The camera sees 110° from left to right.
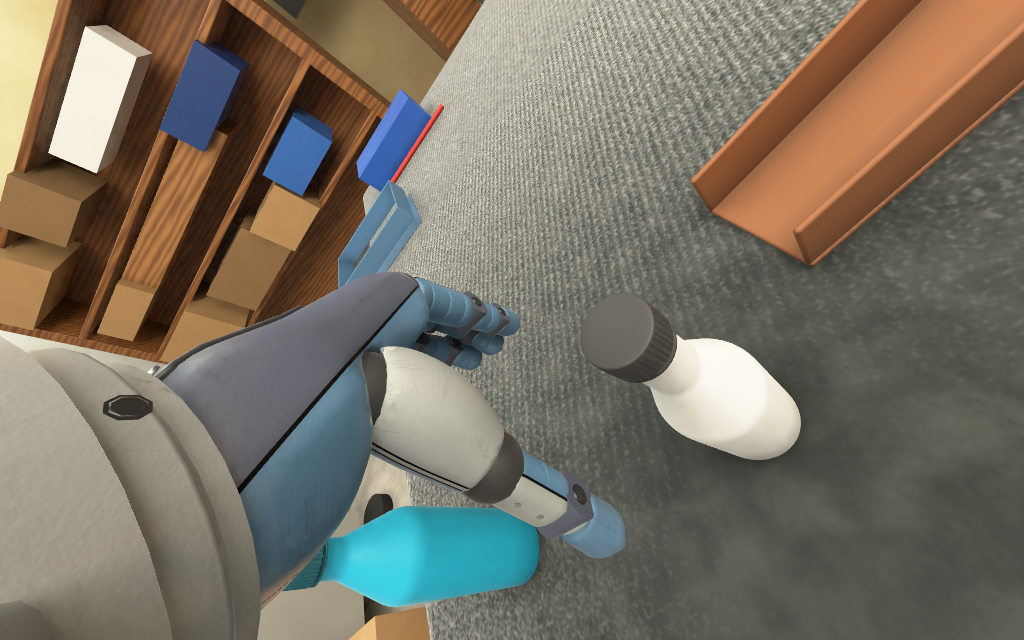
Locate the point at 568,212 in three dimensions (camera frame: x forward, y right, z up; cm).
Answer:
(55.0, 8.6, 16.3)

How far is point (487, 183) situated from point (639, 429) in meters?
0.60

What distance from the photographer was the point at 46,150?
244.7 cm

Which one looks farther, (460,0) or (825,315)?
(460,0)

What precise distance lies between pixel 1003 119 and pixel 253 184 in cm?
404.5

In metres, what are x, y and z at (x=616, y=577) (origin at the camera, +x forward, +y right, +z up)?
(0.327, 0.094, -0.232)

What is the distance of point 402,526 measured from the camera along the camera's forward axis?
0.30 m

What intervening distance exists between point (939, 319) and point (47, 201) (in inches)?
160.03

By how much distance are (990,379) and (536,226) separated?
488 millimetres

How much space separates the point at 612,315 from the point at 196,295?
4270 mm

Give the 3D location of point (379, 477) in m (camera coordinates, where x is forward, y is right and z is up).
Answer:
(2.200, -0.803, -0.955)

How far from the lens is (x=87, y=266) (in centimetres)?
311.4

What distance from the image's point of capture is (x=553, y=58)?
29.79 inches

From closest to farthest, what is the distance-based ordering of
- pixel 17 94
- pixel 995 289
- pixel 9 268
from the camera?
1. pixel 995 289
2. pixel 9 268
3. pixel 17 94

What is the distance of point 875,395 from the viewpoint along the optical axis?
0.826ft

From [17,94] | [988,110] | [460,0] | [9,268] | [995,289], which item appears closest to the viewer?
[995,289]

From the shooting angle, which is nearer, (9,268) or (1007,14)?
(1007,14)

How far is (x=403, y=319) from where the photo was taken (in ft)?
0.32

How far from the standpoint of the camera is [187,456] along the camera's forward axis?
4.4 centimetres

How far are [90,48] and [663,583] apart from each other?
3.66 m

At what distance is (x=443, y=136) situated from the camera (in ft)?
3.50

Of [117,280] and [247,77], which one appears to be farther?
[117,280]

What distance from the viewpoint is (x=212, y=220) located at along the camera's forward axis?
10.590ft
